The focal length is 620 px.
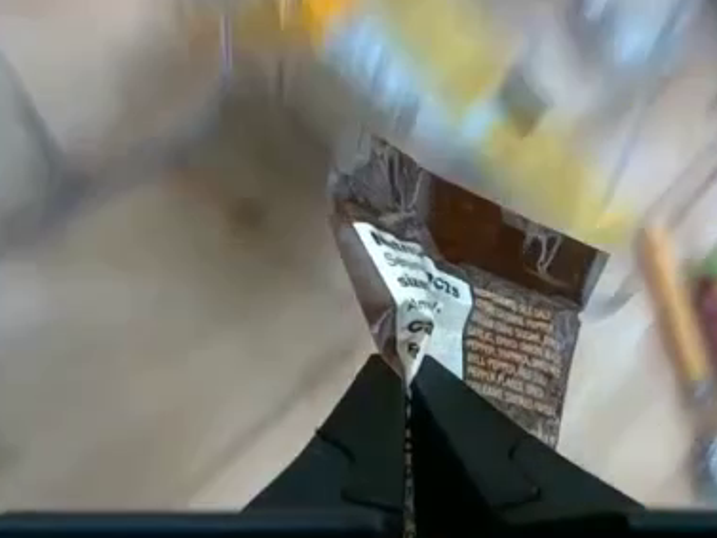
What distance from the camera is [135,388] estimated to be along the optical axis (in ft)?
0.660

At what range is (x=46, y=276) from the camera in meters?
0.192

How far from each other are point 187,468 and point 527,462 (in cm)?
16.5

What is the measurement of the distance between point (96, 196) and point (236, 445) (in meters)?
0.099

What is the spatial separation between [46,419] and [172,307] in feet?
0.173

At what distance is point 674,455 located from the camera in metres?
0.368

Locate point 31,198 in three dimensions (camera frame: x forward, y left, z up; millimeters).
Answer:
(193, 104, 22)

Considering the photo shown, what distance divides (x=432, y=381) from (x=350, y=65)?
73 millimetres

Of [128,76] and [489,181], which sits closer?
[489,181]

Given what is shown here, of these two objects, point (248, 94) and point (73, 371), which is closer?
point (73, 371)

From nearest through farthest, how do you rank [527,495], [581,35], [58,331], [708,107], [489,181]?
[527,495] < [489,181] < [58,331] < [581,35] < [708,107]

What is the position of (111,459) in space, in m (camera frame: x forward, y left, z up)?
(0.193, 0.079, -0.061)

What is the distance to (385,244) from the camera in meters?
0.111

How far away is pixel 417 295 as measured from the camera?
4.31 inches

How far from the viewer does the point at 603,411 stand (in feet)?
1.109

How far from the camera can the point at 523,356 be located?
12.9cm

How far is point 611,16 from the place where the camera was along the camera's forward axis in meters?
0.389

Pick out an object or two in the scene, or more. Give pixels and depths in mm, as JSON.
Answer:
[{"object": "white label", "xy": [438, 316], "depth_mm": 113}]
